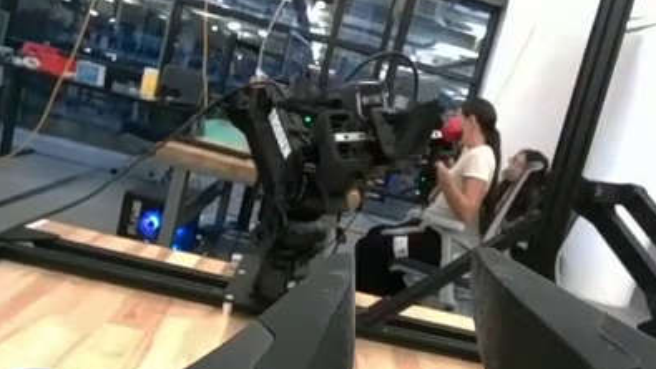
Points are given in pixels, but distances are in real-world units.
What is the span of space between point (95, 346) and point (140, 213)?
6.797 feet

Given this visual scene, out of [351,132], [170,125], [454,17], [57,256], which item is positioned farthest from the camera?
[454,17]

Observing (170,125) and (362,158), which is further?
(170,125)

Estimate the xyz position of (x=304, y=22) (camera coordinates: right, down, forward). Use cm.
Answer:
(-17.9, -129.2, 429.7)

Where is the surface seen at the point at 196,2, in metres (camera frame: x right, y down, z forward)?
(-1.015, -1.418, 4.237)

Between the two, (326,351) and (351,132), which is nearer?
(326,351)

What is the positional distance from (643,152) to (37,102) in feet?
15.157

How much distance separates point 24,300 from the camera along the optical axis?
25.45 inches

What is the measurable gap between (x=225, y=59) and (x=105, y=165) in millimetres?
1221

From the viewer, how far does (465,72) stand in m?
4.583

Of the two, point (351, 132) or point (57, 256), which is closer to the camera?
point (351, 132)

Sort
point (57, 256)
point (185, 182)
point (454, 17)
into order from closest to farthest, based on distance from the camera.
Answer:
point (57, 256) < point (185, 182) < point (454, 17)

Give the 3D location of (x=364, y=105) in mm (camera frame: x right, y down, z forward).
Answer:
(43, -92, 624)

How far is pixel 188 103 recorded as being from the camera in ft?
12.305

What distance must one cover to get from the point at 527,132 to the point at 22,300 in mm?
4362

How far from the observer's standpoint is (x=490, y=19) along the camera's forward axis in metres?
4.521

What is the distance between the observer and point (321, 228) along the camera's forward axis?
0.738 metres

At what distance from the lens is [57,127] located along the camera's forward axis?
13.560 ft

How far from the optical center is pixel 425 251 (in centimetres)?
243.4

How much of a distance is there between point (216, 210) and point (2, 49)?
2261 mm

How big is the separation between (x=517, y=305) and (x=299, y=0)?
446.8cm

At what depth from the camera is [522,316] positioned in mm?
78

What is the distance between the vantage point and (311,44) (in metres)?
4.305
